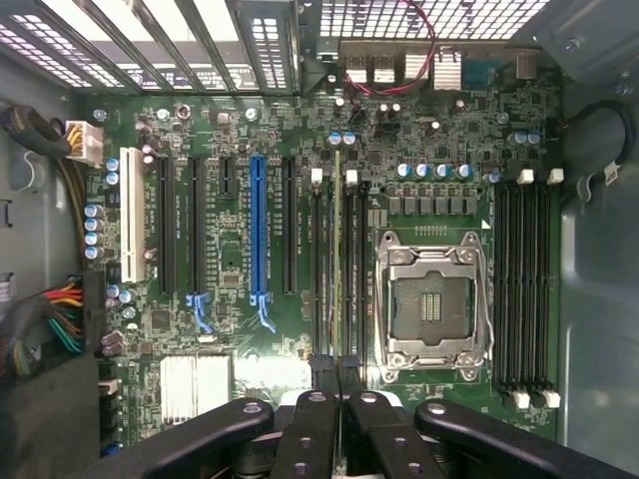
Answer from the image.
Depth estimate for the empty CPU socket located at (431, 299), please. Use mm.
267 mm.

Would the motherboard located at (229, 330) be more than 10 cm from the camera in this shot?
Yep.

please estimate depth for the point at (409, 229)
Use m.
0.268 m.

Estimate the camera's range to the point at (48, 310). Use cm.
21.4 cm.

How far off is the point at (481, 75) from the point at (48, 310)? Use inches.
11.9 in.

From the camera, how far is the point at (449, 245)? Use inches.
10.5 in.

